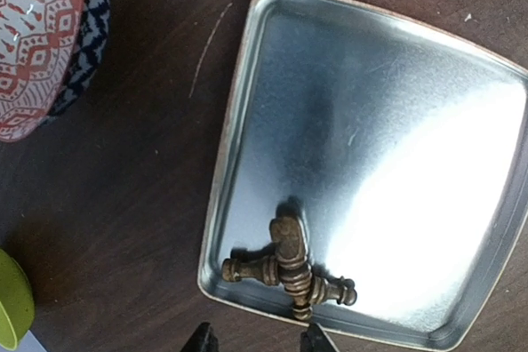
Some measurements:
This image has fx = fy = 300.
The gripper-frame move from the fingertips to the silver tray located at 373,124 is two inches right, two inches up and three inches forward.
Distance from the claw tips to the patterned bowl located at 39,28 is estimated at five inches.
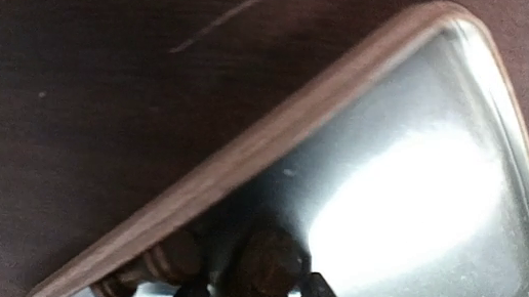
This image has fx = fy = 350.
Distance from the claw tips to the silver tray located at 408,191 is estimated at two inches.
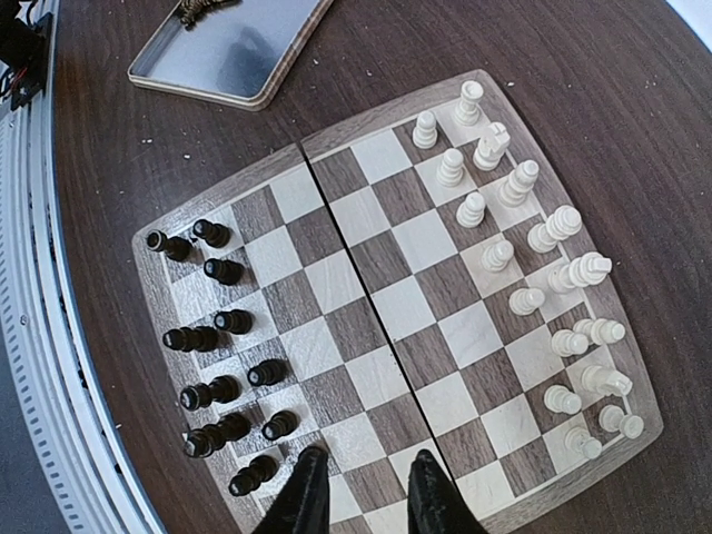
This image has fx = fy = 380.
Distance from the claw tips to the dark pawn located at 224,389 is estimated at five inches.
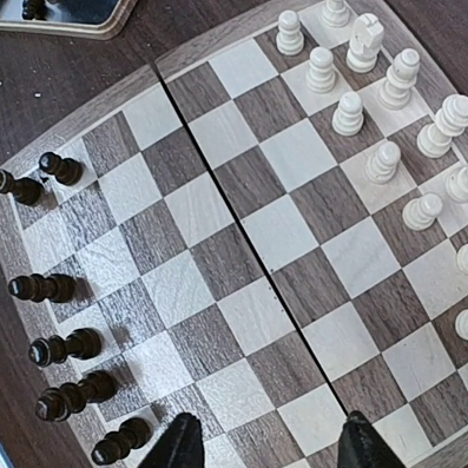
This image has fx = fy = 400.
Distance from the claw tips to the board located at 248,196 is estimated at five inches.
